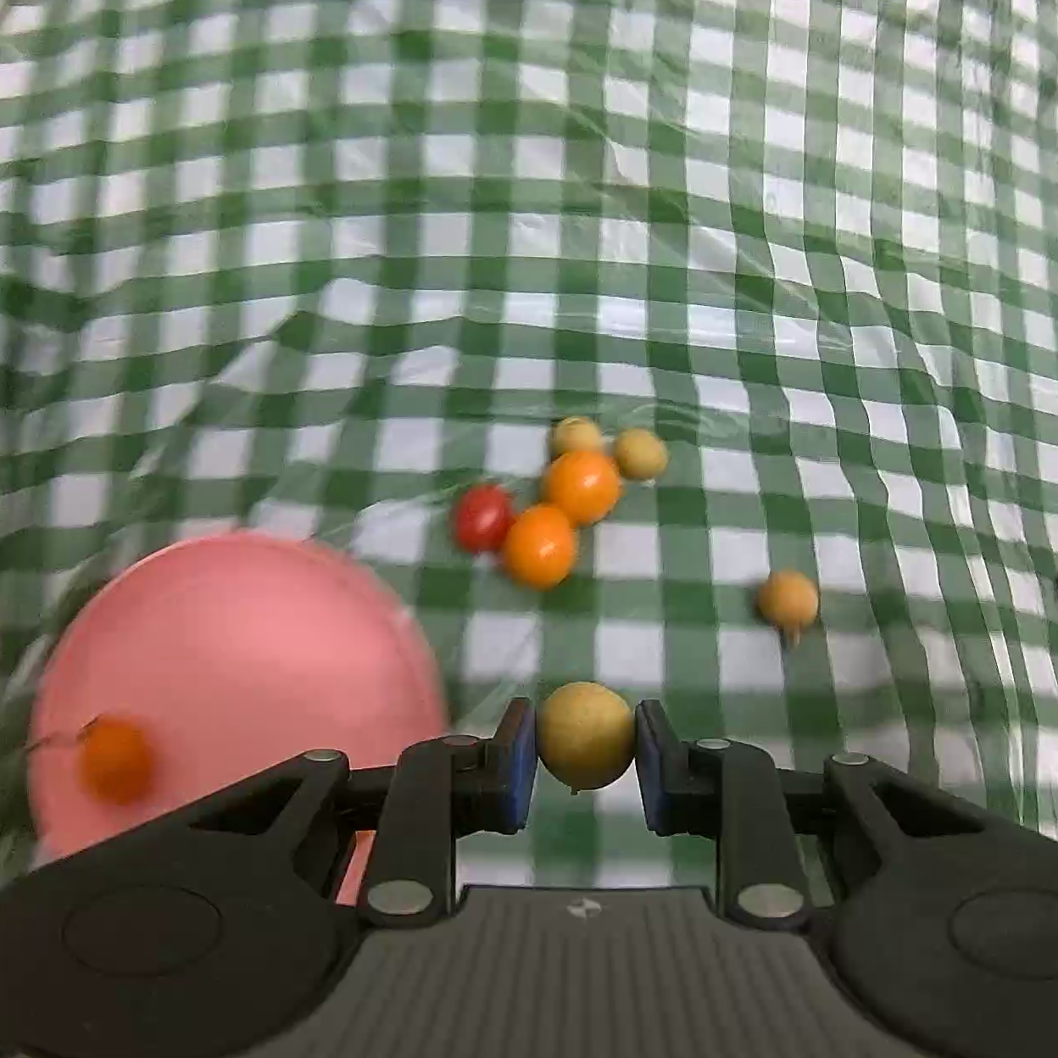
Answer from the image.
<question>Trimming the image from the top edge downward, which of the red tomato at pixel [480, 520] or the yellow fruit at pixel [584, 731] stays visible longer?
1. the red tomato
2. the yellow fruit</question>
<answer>2.</answer>
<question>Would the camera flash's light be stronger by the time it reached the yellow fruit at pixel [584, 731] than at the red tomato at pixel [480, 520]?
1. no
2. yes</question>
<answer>2.</answer>
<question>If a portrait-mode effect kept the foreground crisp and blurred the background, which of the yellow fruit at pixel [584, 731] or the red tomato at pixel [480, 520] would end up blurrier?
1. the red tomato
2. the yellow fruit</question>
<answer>1.</answer>
